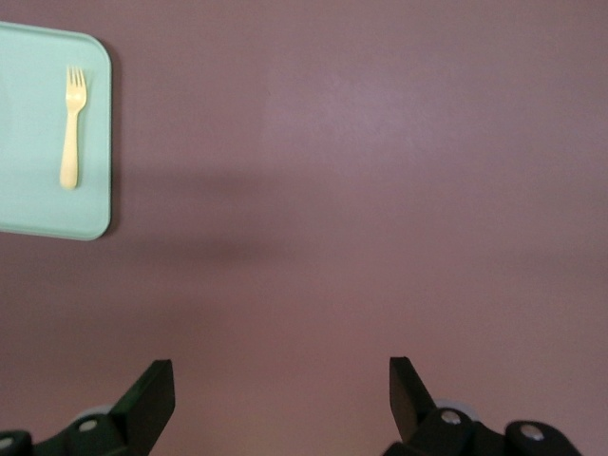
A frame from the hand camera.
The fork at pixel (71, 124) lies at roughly 19.0 inches from the camera.
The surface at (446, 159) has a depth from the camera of 19.9 inches.
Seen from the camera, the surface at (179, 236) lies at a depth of 20.8 inches.
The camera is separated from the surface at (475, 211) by 20.6 inches.
